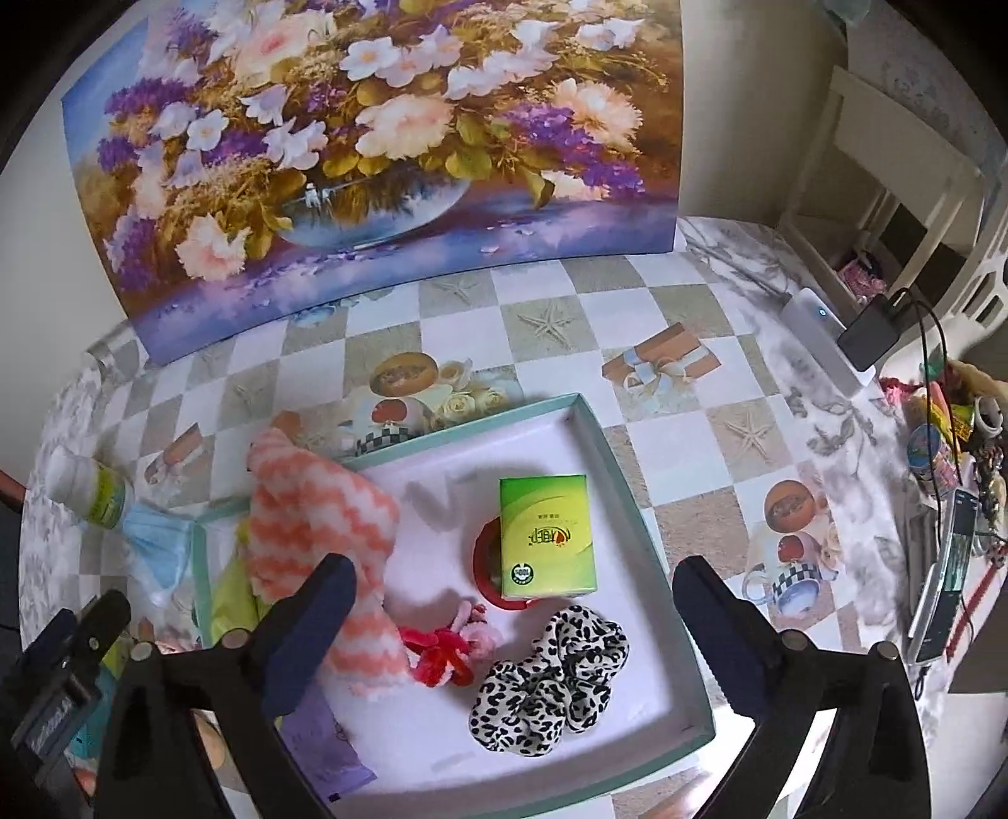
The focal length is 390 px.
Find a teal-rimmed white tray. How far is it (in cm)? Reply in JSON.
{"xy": [621, 480], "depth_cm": 21.6}
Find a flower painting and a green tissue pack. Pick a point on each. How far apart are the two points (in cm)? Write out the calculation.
Flower painting: at (377, 145), depth ≈ 22.3 cm
Green tissue pack: at (545, 534), depth ≈ 18.9 cm
Offset in the image plane ≈ 30.4 cm
Depth offset = 22.3 − 18.9 = 3.4 cm
Straight-line distance = √(offset in the image plane² + depth offset²) = √(30.4² + 3.4²) = 30.6 cm
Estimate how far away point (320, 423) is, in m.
0.267
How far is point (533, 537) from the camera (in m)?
0.189
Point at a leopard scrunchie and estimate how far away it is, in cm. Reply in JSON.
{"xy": [555, 678], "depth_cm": 17.0}
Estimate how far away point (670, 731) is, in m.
0.174
